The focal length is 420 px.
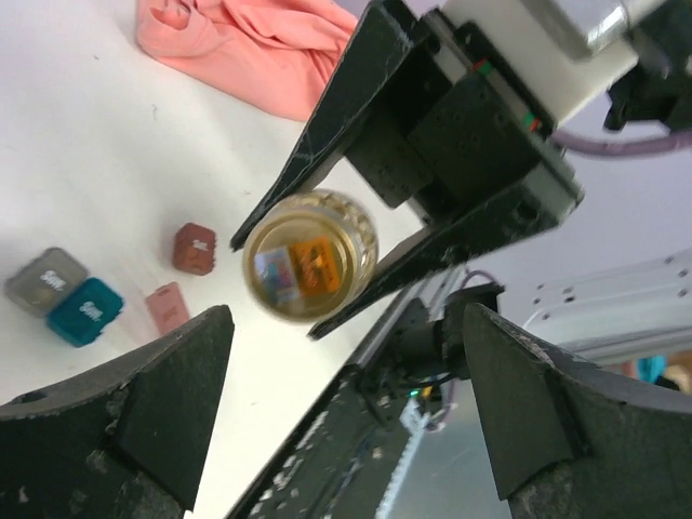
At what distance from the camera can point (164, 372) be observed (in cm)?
9.4

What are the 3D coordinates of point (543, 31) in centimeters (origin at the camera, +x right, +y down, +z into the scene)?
(6.0, -7.2, 13.2)

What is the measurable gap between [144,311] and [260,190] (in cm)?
18.5

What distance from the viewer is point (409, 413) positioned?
0.50 m

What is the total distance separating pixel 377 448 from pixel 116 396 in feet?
1.33

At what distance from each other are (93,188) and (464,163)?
0.28 meters

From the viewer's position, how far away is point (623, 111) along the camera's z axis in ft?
0.65

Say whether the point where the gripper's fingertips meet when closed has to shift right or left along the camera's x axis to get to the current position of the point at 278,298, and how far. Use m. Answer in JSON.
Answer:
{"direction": "left", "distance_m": 0.023}

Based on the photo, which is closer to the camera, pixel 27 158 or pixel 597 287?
pixel 27 158

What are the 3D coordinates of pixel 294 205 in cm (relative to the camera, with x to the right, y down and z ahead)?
(-1.9, -1.8, 14.1)

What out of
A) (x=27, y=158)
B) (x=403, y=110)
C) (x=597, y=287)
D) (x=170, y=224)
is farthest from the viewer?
(x=597, y=287)

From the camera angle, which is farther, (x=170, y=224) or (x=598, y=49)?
(x=170, y=224)

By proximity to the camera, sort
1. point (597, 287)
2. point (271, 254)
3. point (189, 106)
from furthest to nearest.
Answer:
point (189, 106) → point (597, 287) → point (271, 254)

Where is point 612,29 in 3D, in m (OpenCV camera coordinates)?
(0.059, -0.052, 0.095)

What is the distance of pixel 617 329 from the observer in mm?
370

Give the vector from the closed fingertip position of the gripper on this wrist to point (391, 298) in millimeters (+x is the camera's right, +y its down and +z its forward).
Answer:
(55, 35, 417)

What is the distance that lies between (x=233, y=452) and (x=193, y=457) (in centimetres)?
24.2

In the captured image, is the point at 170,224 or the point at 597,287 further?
the point at 597,287

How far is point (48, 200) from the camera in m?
0.29

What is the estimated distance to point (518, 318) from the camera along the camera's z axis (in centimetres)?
40.9

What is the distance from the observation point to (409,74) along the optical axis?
16.7 cm

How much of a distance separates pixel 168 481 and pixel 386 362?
406 mm

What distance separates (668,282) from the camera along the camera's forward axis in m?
0.35

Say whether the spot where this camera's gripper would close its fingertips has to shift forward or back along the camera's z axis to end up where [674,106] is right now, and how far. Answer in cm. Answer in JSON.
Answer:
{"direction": "forward", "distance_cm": 3.7}

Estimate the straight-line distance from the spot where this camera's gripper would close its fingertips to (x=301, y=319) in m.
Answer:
0.02

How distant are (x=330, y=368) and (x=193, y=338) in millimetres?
337

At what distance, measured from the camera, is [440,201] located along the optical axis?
0.20 meters
